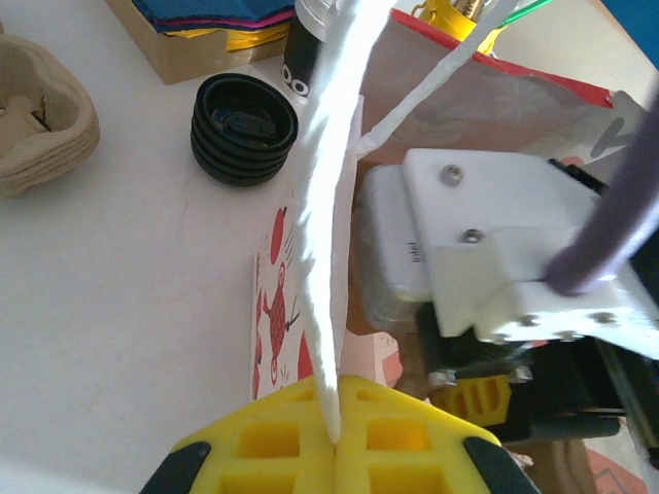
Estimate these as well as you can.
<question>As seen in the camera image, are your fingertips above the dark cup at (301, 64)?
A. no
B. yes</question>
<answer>A</answer>
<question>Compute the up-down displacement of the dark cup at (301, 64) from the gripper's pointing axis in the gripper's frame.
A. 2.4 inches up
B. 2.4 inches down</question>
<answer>A</answer>
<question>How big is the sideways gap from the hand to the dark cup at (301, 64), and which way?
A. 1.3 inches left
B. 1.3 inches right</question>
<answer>A</answer>
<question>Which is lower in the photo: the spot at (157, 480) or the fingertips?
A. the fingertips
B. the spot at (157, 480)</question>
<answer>B</answer>
